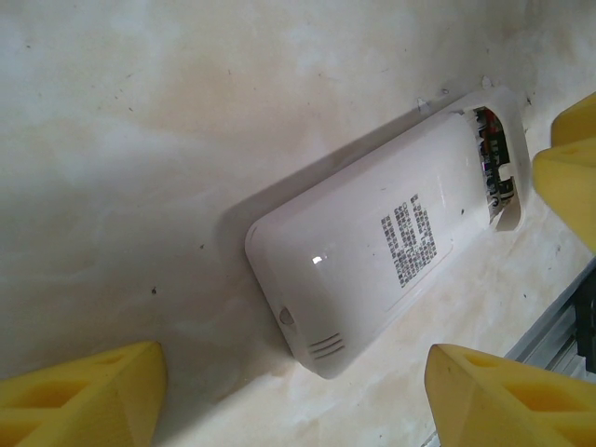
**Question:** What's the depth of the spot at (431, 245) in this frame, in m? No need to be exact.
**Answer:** Approximately 0.13 m

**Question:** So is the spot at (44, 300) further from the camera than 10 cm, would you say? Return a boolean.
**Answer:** False

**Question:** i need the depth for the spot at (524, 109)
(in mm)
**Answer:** Approximately 188 mm

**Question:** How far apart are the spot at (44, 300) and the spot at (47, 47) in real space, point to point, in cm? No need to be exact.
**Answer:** Approximately 5 cm

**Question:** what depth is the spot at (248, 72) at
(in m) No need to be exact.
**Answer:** Approximately 0.10 m

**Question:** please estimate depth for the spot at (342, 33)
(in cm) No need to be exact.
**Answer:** Approximately 12 cm

